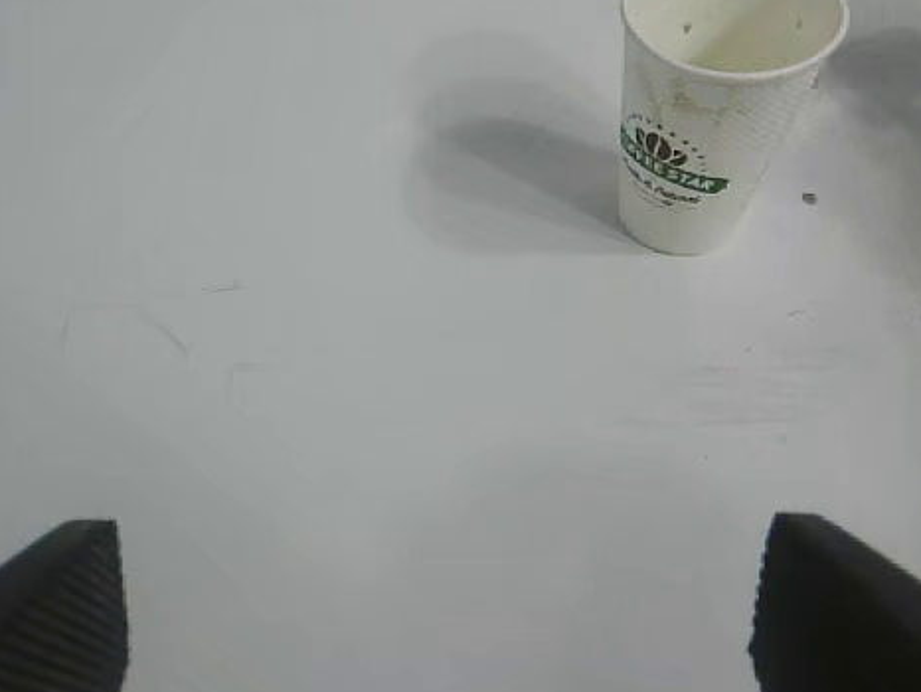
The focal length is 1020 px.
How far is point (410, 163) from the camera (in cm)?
52.5
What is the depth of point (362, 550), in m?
0.40
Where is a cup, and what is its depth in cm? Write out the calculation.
Position in the image: (730, 22)
Edge pixels: (625, 46), (783, 136)
Span in pixels = sqrt((783 - 625)^2 + (136 - 46)^2) = 182 px
True span ≈ 7.6 cm
Distance from the camera = focal length * true span / span in pixels = 1020 * 7.6 / 182 = 42.6 cm
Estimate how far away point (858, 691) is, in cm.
10.0
